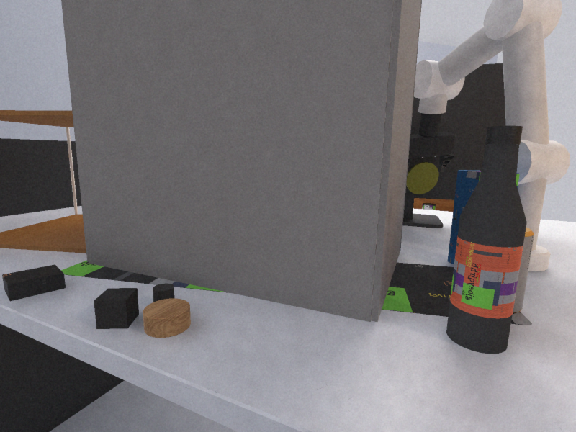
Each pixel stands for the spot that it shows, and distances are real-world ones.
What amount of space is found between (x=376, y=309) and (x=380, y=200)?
0.436ft

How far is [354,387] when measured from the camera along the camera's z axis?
29.3 cm

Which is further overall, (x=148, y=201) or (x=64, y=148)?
(x=64, y=148)

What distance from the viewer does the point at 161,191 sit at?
19.68 inches

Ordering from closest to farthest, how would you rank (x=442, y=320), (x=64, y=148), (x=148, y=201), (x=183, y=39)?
(x=442, y=320) < (x=183, y=39) < (x=148, y=201) < (x=64, y=148)

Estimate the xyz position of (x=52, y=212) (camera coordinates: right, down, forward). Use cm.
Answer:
(-74.9, -1.0, 105.4)

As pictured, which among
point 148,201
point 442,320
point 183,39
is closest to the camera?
point 442,320

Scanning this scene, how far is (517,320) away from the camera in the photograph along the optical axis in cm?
41.5

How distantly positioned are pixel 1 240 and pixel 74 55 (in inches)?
17.54

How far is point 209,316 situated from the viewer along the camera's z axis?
0.412m

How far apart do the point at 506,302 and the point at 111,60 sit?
603 millimetres

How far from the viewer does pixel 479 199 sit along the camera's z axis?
0.336 metres

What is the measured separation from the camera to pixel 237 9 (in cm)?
40.5

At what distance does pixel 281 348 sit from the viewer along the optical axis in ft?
1.144

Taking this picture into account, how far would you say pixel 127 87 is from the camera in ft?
1.616

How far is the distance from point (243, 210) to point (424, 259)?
39.8 cm

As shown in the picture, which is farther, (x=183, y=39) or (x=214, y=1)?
(x=183, y=39)

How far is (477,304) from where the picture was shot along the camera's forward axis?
1.119 ft

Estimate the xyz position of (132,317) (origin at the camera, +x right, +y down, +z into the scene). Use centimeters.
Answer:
(-18.5, 12.1, 39.3)

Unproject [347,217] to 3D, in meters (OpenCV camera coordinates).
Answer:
(0.071, 0.001, 0.394)

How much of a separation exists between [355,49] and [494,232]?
0.782ft

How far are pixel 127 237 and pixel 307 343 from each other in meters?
0.356
